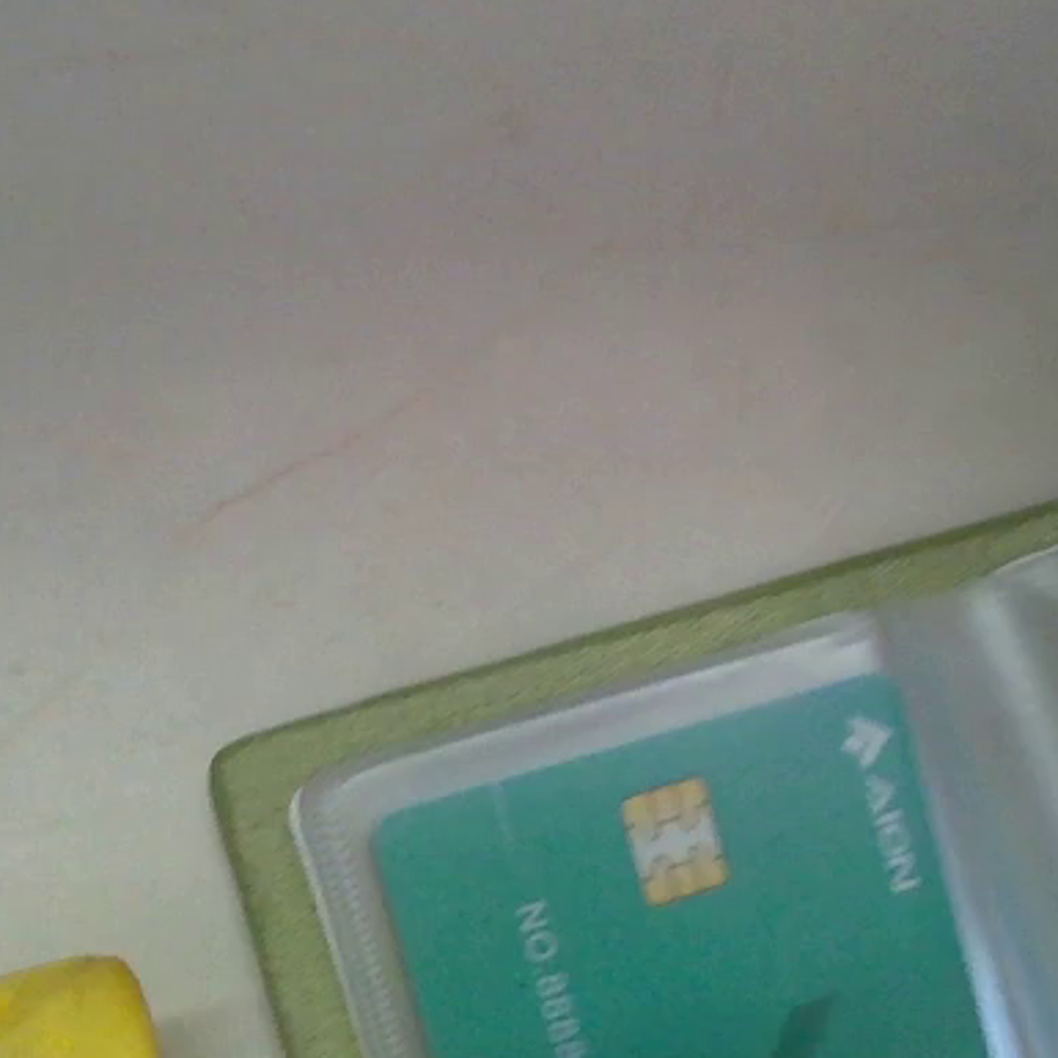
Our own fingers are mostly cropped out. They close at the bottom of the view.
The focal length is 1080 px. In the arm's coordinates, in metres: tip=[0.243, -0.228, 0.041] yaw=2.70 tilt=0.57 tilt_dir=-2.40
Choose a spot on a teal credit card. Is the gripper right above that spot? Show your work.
Teal credit card: pixel (682, 952)
Where the gripper would land: (657, 975)
Offset right in the image ≈ 0.002 m
Offset up in the image ≈ 0.002 m
Image right, in the arm's axes = (cos(yaw), sin(yaw)) = (cos(2.70), sin(2.70)) = (-0.904, 0.427)
Image up, in the arm's axes = (-sin(yaw), cos(yaw)) = (-0.427, -0.904)
Move = offset right · image right + offset up · image up = 0.002 · (-0.904, 0.427) + 0.002 · (-0.427, -0.904) = (-0.003, -0.001) m
Target = tip + move = (0.243, -0.228) + (-0.003, -0.001) = (0.240, -0.229) m
Distance to move = √((-0.003)² + (-0.001)²) = 0.003 m
Lined up (within 0.02 m)? 0.003 < 0.02, so yes
